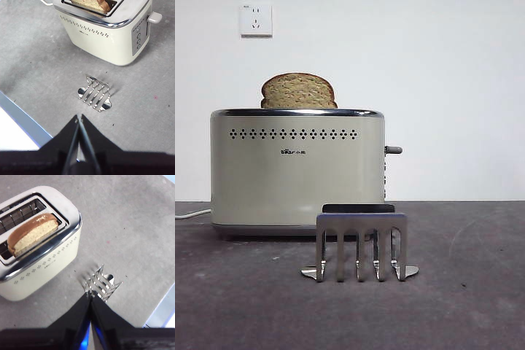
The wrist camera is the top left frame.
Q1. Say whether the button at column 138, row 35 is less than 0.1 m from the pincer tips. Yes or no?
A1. No.

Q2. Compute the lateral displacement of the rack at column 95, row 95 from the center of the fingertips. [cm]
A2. 4.8 to the right

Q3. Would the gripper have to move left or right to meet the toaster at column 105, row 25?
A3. right

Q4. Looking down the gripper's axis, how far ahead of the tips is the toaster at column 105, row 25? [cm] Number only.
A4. 28.2

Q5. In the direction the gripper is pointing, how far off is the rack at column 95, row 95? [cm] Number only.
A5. 34.2

